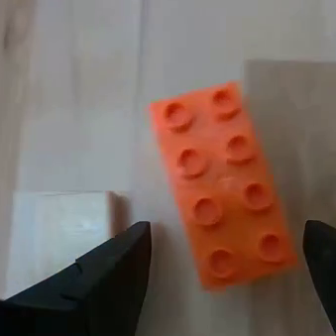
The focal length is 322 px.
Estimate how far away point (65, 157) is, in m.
0.12
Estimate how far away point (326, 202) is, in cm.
12.6
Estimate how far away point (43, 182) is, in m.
0.12
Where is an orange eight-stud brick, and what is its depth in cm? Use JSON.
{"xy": [223, 183], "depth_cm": 10.3}
